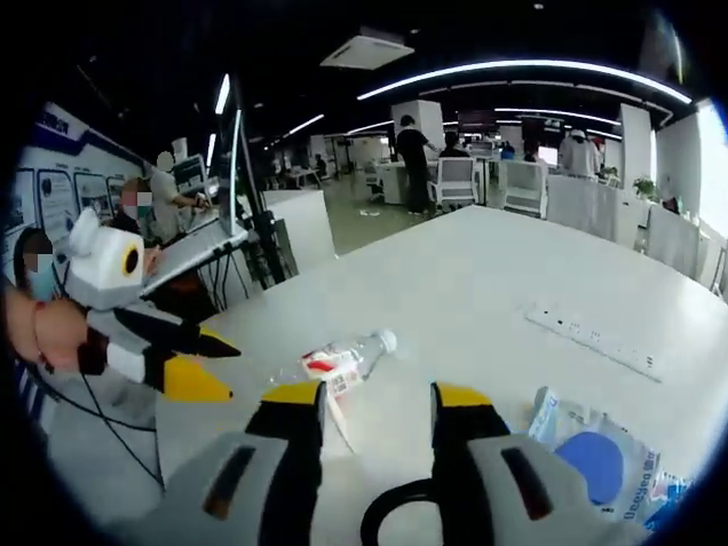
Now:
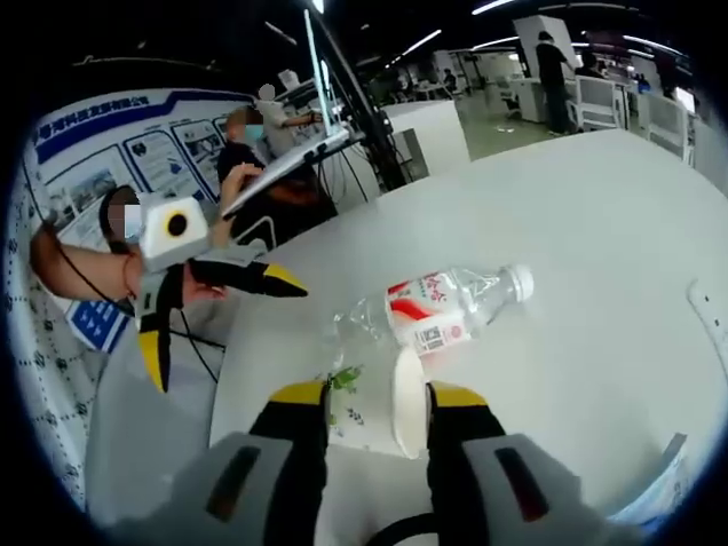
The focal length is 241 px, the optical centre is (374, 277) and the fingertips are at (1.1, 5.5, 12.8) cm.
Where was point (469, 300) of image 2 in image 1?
[357, 355]
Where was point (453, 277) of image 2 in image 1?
[343, 342]
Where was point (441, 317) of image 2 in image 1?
[342, 368]
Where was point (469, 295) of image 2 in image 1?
[356, 352]
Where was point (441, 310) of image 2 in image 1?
[341, 363]
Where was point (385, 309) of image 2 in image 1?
[303, 368]
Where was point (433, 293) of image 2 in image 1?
[333, 354]
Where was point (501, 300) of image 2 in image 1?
[378, 353]
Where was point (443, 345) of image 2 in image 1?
[346, 387]
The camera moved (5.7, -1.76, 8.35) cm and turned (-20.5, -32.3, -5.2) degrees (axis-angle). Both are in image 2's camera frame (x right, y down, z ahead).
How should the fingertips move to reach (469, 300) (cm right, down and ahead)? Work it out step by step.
In image 1: (357, 355)
Lens distortion: too large to triangulate
Depth ≈ 15.8 cm
Right of the camera ≈ 6.6 cm
Down from the camera ≈ 1.6 cm
Offset = (right, down, depth) - fingertips = (6.6, 1.6, 15.8) - (1.1, 5.5, 12.8) = (5.5, -3.9, 3.0) cm
Would closing now pinch that exact spot? no
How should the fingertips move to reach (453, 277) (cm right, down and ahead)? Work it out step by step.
In image 1: (343, 342)
Lens distortion: too large to triangulate
Depth ≈ 17.0 cm
Right of the camera ≈ 5.8 cm
Down from the camera ≈ 0.0 cm
Offset = (right, down, depth) - fingertips = (5.8, 0.0, 17.0) - (1.1, 5.5, 12.8) = (4.7, -5.5, 4.2) cm
Would closing now pinch that exact spot? no
